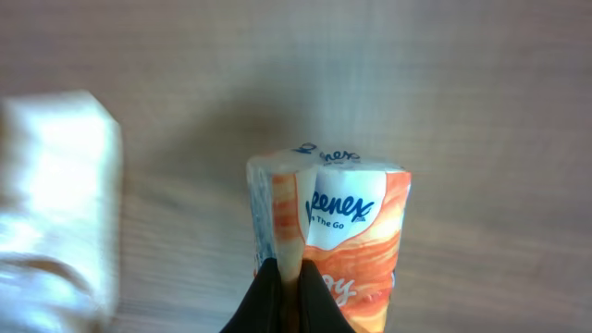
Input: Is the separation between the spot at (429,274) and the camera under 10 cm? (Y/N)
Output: N
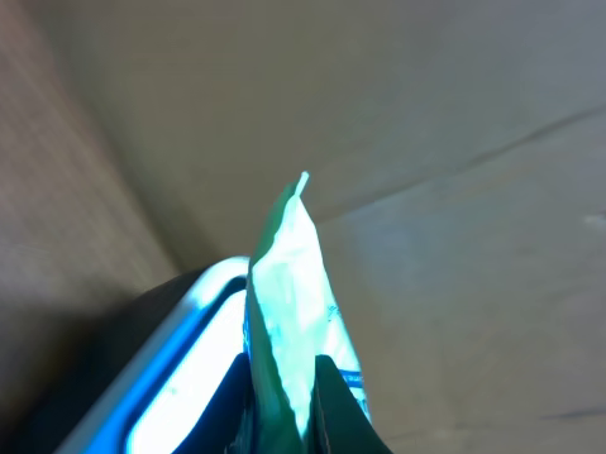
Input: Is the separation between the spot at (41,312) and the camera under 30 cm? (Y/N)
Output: Y
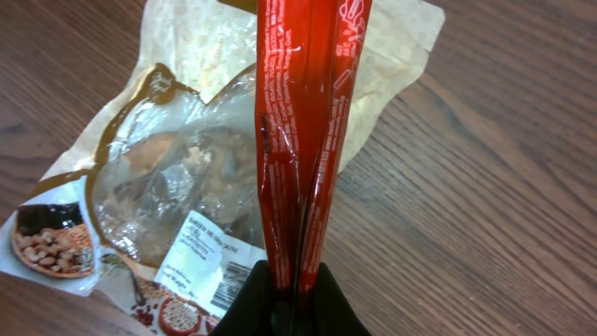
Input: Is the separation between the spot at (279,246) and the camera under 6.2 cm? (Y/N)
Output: N
